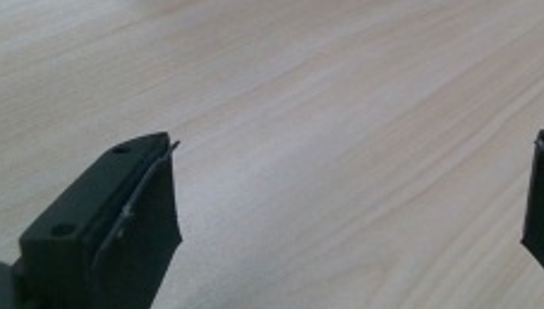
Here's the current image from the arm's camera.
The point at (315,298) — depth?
152 millimetres.
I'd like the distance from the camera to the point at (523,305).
163 millimetres.
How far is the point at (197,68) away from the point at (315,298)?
89 millimetres.
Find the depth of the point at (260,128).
178 millimetres.
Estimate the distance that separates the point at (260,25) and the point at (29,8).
82 millimetres.
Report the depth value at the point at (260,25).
202 millimetres.
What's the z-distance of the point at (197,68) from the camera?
186 millimetres.
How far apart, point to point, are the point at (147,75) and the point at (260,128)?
43 millimetres.
